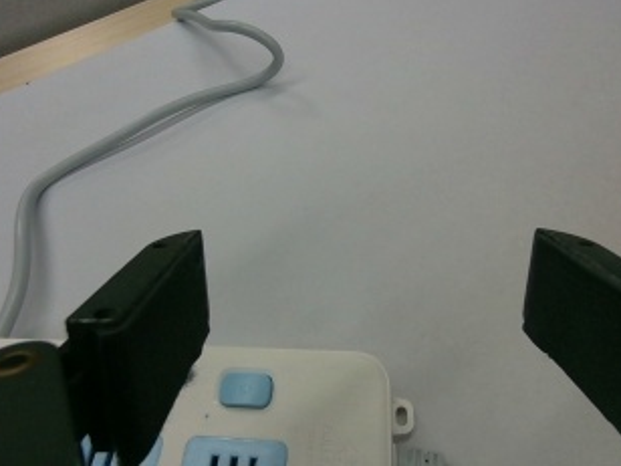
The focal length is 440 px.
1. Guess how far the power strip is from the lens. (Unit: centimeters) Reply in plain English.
I'd estimate 15.0 cm.
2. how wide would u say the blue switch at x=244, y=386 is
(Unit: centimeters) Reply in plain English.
Around 1.1 cm, I'd say.
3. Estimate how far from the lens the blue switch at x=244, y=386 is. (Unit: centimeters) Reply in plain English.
15.2 cm.
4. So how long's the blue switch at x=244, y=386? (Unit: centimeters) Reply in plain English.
Around 1.8 cm, longest side.
